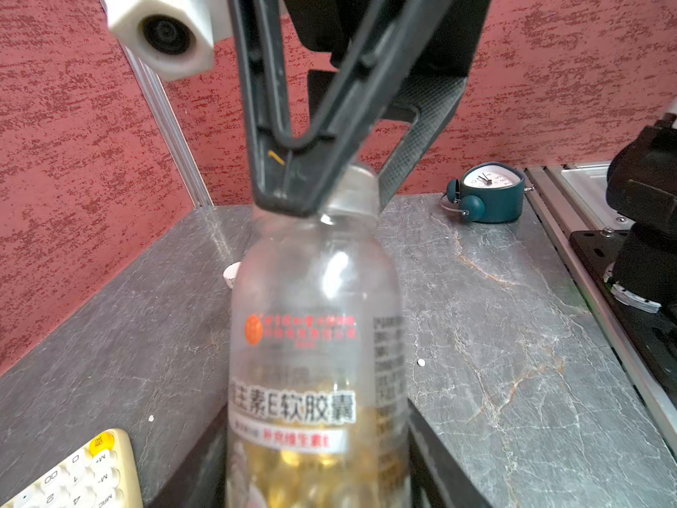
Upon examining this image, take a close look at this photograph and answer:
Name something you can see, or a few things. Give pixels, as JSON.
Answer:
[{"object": "cap", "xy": [353, 189]}]

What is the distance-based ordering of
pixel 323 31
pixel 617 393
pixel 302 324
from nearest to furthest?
pixel 302 324 < pixel 323 31 < pixel 617 393

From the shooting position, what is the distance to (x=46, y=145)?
425 mm

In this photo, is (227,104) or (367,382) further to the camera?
(227,104)

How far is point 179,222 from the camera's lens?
2.106 feet

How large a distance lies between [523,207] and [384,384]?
493 mm

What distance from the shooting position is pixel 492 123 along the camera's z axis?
532 mm

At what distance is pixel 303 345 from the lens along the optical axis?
0.214ft

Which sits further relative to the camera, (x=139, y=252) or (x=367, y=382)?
(x=139, y=252)

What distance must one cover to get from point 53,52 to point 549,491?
0.80m

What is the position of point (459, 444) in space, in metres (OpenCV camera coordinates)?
(0.094, 0.140, 0.233)

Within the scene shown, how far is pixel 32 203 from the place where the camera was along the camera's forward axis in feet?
1.34

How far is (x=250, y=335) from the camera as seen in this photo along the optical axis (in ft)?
0.23

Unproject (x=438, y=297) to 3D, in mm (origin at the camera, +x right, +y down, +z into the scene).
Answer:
(119, 49, 354)

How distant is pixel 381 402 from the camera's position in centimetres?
6.9

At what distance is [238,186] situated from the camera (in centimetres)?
72.1

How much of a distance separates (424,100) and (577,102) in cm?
54.0

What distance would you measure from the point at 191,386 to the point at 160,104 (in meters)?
0.59
